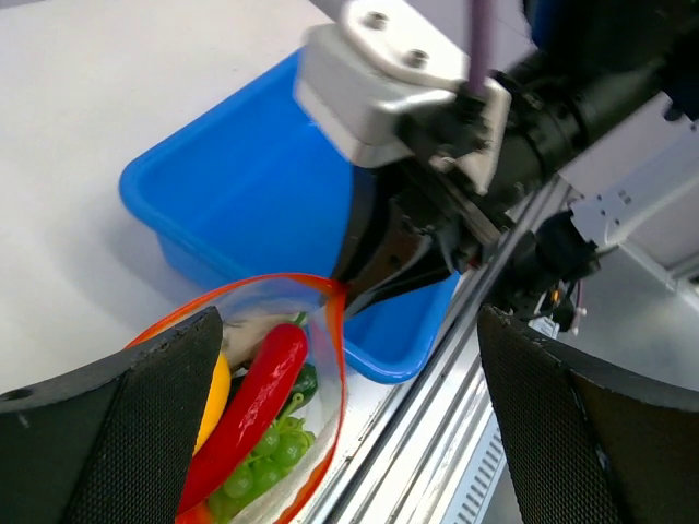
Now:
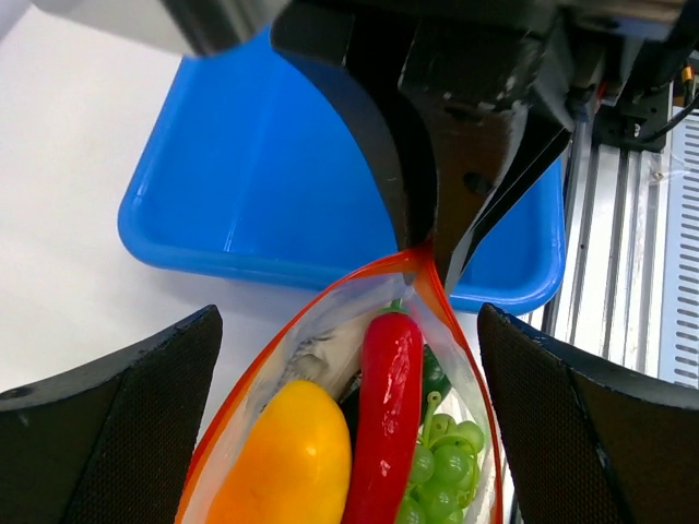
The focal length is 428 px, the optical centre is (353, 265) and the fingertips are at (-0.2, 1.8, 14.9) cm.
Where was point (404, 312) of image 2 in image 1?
[303, 329]
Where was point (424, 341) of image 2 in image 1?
[307, 356]
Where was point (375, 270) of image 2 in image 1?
[304, 279]
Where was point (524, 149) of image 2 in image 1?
[423, 262]
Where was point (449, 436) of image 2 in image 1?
[296, 431]
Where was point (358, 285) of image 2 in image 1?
[283, 288]
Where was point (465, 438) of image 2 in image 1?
[307, 437]
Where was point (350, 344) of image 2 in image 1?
[252, 336]
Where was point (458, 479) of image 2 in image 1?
[288, 464]
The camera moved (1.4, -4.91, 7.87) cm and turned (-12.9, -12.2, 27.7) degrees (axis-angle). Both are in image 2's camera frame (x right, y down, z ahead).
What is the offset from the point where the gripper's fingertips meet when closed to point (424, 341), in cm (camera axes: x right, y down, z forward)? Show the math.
Match in image 1: (307, 356)
Lens distortion: small
With the camera's turn undone = (307, 356) rotated by (12.9, 12.2, -27.7) degrees = (420, 251)
Parallax in y = 251 - 341 = -90 px
Pixels from centre = 251 - 265 = -14 px
Depth = (focal length * move down - pixels from centre * move ahead) / parallax = (428 * (-4.91) - (-14) * 7.87) / (-90) = (-2101.48 - (-110.18)) / (-90) = -1991.3 / (-90) = 22.1 cm
Right of the camera = (x - centre x) * depth / focal length = (424 - 353) * 22.1 / 428 = 3.7 cm
Down from the camera = (y - centre y) * depth / focal length = (341 - 265) * 22.1 / 428 = 3.9 cm
From the fingertips = (right, down, depth) - fingertips = (3.7, 3.9, 22.1) - (-0.2, 1.8, 14.9) = (3.9, 2.1, 7.2) cm
Is that point where the fingertips would close? no
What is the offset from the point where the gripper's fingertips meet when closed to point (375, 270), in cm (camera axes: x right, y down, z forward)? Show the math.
Match in image 1: (304, 279)
Lens distortion: small
With the camera's turn undone = (304, 279) rotated by (12.9, 12.2, -27.7) degrees = (381, 185)
Parallax in y = 185 - 270 = -85 px
Pixels from centre = 185 - 265 = -80 px
Depth = (focal length * move down - pixels from centre * move ahead) / parallax = (428 * (-4.91) - (-80) * 7.87) / (-85) = (-2101.48 - (-629.6)) / (-85) = -1471.88 / (-85) = 17.3 cm
Right of the camera = (x - centre x) * depth / focal length = (375 - 353) * 17.3 / 428 = 0.9 cm
Down from the camera = (y - centre y) * depth / focal length = (270 - 265) * 17.3 / 428 = 0.2 cm
From the fingertips = (right, down, depth) - fingertips = (0.9, 0.2, 17.3) - (-0.2, 1.8, 14.9) = (1.1, -1.6, 2.4) cm
Is that point where the fingertips would close? no
